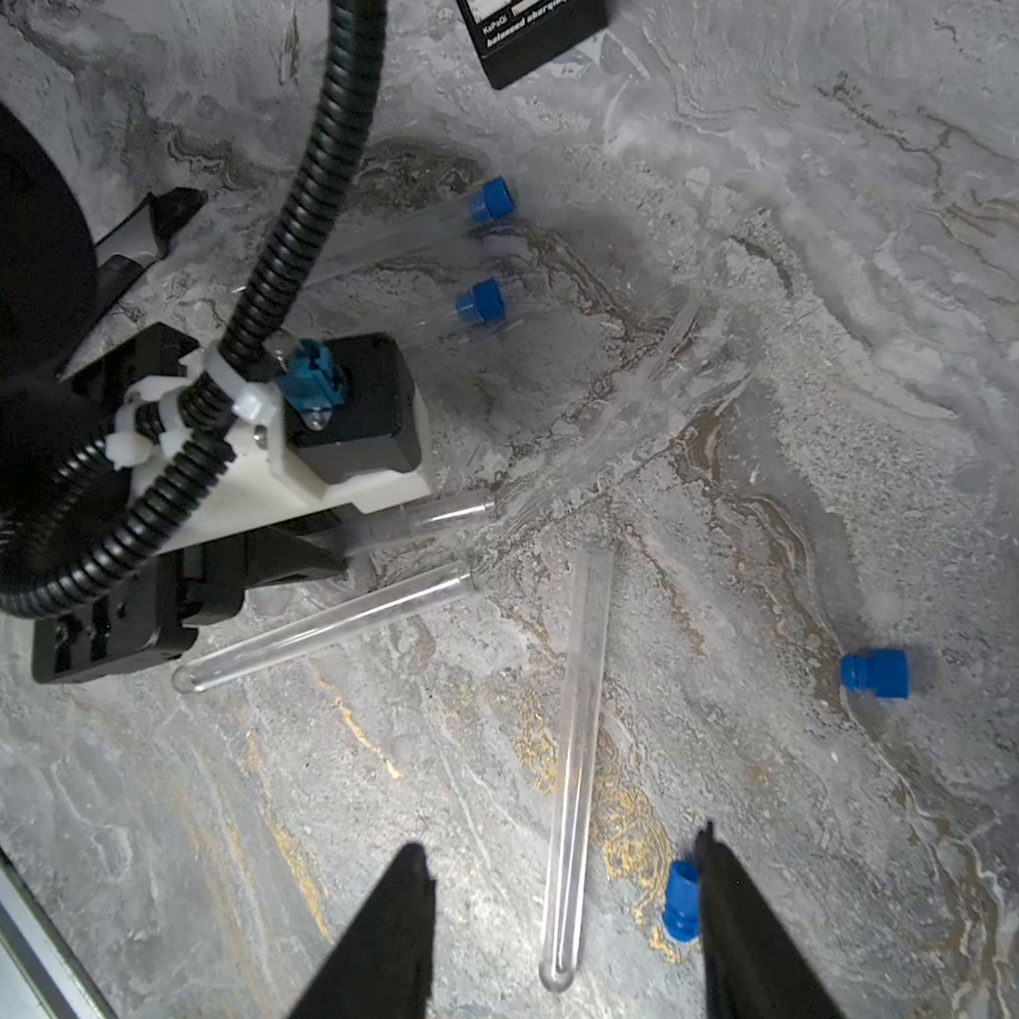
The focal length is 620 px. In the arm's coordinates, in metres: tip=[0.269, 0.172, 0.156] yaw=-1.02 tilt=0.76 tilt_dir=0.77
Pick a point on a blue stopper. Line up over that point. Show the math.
Blue stopper: at (679, 900)
Going straight down, the gripper lands at: (656, 784)
Offset right in the image ≈ 0.008 m
Offset up in the image ≈ -0.033 m
Image right, in the arm's axes = (cos(yaw), sin(yaw)) = (cos(-1.02), sin(-1.02)) = (0.523, -0.852)
Image up, in the arm's axes = (-sin(yaw), cos(yaw)) = (0.852, 0.523)
Move = offset right × image right + offset up × image up = 0.008 × (0.523, -0.852) + (-0.033) × (0.852, 0.523) = (-0.024, -0.024) m
Goal = tip + move = (0.269, 0.172) + (-0.024, -0.024) = (0.245, 0.148) m
Distance to move = √((-0.024)² + (-0.024)²) = 0.034 m
Already lined up (within 0.02 m)? 0.034 ≥ 0.02, so no
